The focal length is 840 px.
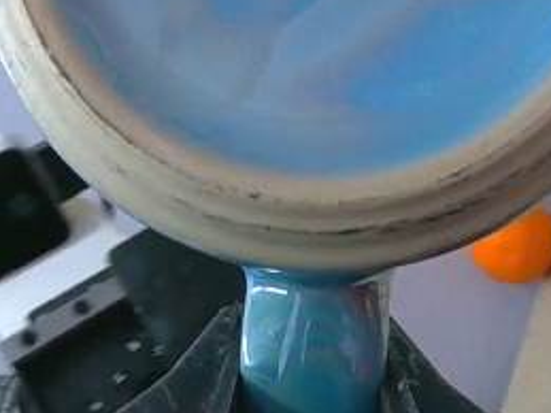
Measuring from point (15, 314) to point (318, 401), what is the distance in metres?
0.212

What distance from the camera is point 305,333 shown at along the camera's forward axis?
106 millimetres

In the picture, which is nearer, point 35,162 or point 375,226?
point 375,226

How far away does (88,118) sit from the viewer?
0.088m

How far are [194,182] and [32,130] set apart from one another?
24.42 inches

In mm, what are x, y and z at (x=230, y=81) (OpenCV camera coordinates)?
(-5, -13, 89)

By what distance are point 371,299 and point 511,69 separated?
36 millimetres

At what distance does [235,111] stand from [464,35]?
2.5 cm

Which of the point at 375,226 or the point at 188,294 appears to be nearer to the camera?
the point at 375,226

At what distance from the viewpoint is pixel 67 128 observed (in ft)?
0.297

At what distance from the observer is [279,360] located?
0.351 ft

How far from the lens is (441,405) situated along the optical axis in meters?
0.103

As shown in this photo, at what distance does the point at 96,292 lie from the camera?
292 mm

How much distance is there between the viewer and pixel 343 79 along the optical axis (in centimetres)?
8.8

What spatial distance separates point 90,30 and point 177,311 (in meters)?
0.198

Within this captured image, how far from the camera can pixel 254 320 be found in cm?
10.8

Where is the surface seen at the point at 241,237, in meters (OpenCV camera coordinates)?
(-0.004, 0.003, 0.090)

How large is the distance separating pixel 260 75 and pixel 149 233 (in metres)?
0.209

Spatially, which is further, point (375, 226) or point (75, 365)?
point (75, 365)

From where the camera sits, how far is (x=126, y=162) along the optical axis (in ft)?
0.291

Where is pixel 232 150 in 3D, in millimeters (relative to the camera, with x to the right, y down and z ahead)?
(-4, -6, 88)
